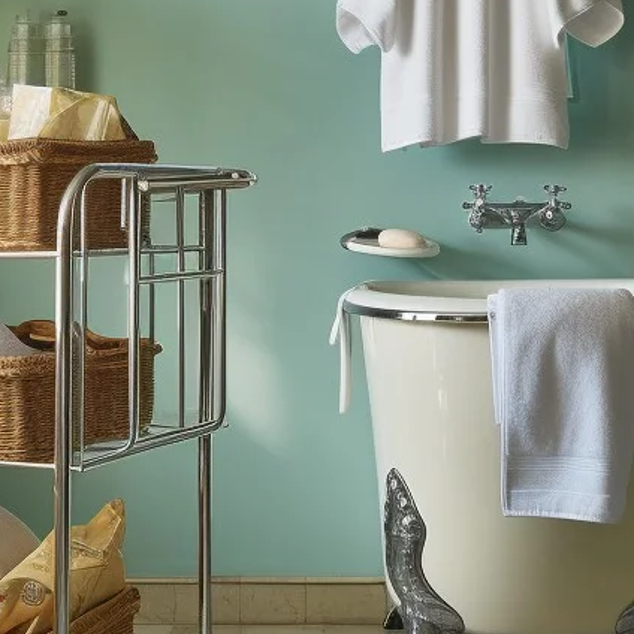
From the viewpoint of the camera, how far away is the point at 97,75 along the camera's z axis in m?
3.64

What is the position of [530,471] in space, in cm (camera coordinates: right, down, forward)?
(36, 27, 295)

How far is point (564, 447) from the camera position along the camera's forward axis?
116 inches

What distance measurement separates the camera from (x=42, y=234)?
226 centimetres

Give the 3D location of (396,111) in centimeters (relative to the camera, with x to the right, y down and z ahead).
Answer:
(16, -42, 349)

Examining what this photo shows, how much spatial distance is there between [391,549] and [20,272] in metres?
1.06

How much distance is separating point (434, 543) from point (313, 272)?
768 mm

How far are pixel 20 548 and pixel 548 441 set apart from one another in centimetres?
97

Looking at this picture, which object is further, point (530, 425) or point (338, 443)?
point (338, 443)

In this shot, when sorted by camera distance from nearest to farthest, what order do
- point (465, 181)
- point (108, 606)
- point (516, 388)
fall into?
point (108, 606) < point (516, 388) < point (465, 181)

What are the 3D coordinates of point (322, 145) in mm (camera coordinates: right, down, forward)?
(10, -369, 3631)

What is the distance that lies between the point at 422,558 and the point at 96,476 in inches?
35.1

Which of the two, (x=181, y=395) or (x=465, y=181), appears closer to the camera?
(x=181, y=395)

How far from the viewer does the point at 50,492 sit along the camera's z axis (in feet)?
12.0

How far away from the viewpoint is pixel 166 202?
367cm

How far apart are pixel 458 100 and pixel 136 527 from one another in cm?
116

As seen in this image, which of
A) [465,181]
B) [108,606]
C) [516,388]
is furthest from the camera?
[465,181]

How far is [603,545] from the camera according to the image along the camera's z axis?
3083mm

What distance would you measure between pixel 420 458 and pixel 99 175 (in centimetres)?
114

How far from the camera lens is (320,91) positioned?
362 cm

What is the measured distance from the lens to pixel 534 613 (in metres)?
3.10

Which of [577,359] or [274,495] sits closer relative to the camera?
[577,359]

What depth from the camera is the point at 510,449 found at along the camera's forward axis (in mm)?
2944
